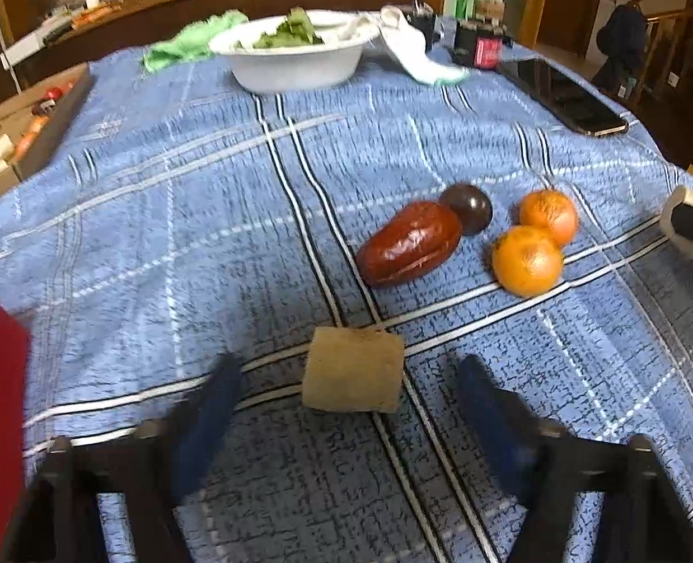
What depth does the camera see point (177, 76) at (centimeters)?
Answer:
31.4
What depth does the camera see point (142, 448) at (centimeters)?
Answer:
6.4
What depth does the camera see point (492, 88) at (centimeters)?
Answer:
28.5
What depth does the camera see point (83, 188) at (centimeters)?
Answer:
19.5
What depth does the camera see point (96, 245) at (centimeters)?
Answer:
16.4
What depth does the camera see point (256, 554) at (centimeters)?
Answer:
8.7
How far from the camera would you say point (483, 469) is (centimeters)?
Answer:
10.4
